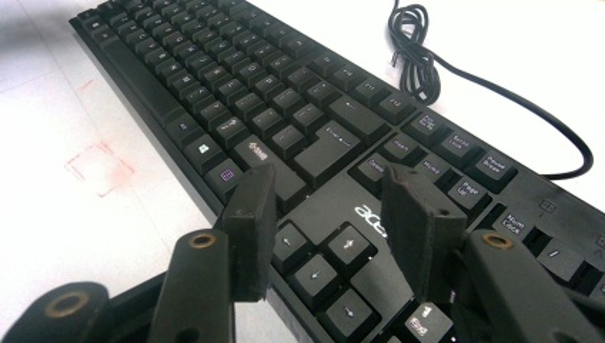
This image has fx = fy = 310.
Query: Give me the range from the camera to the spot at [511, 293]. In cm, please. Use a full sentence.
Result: The spot at [511, 293] has a depth from the camera of 5.2 cm.
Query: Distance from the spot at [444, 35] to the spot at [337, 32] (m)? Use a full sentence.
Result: As the crow flies, the spot at [337, 32] to the spot at [444, 35] is 0.087 m.
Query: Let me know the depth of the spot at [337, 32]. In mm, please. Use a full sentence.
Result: Seen from the camera, the spot at [337, 32] lies at a depth of 262 mm.
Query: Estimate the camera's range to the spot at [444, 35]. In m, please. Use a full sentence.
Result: From where the picture was taken, the spot at [444, 35] is about 0.251 m away.
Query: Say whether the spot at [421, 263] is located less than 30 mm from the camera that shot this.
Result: No.
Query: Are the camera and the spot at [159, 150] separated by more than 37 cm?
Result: No.
